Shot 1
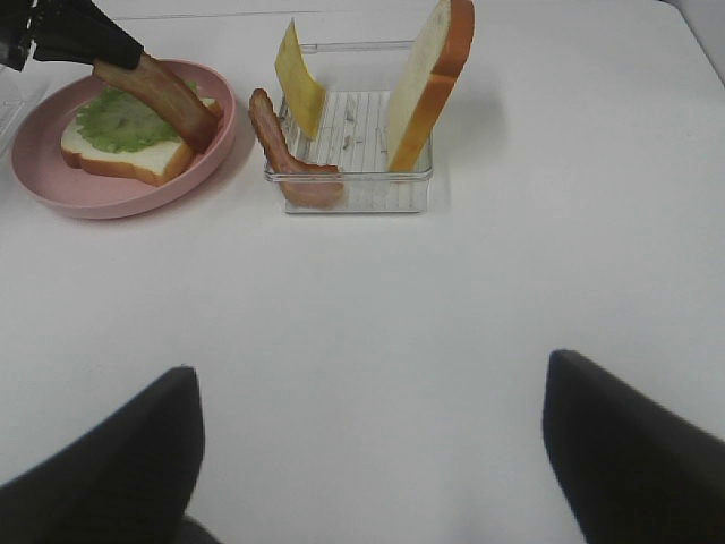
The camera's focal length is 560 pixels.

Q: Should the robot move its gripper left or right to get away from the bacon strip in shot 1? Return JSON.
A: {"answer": "right"}
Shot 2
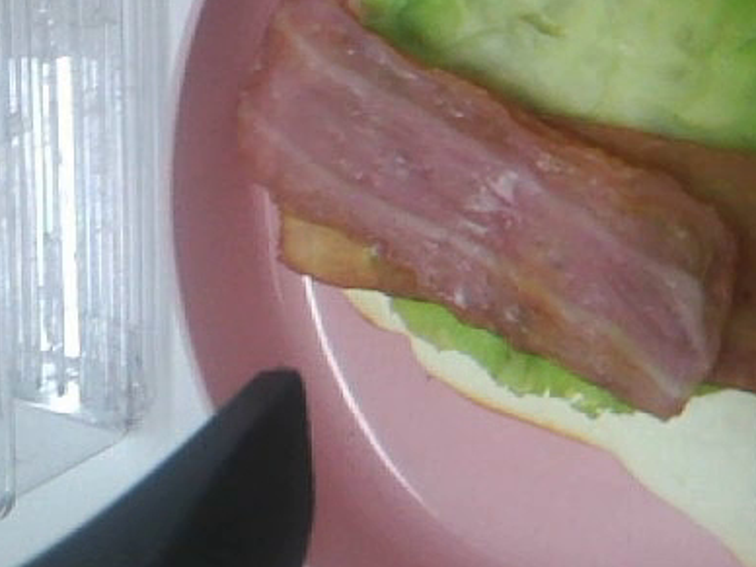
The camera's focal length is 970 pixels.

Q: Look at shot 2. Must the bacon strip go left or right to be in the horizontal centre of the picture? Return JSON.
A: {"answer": "left"}
